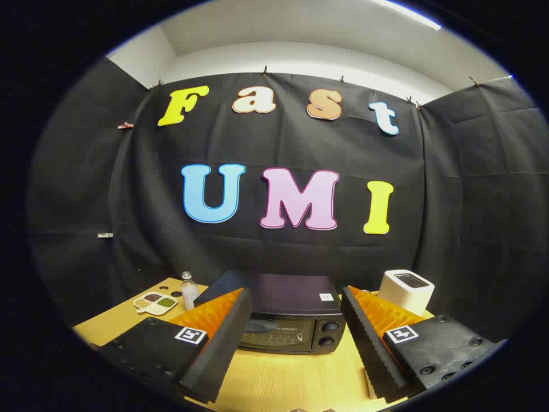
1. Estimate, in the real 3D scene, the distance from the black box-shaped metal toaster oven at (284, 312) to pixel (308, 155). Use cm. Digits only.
76.5
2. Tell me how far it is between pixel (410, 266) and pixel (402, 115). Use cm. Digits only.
113.1
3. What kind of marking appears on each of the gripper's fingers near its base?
Each finger bears a square black-and-white fiducial marker.
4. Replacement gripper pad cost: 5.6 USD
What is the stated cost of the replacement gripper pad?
The stated cost of the replacement gripper pad is 5.6 USD.
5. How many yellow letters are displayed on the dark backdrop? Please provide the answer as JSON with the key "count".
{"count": 2}
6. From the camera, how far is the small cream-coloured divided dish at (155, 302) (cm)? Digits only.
48.6
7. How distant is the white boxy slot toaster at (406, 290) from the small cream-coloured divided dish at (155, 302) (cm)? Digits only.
84.4
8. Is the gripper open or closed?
The gripper is open.
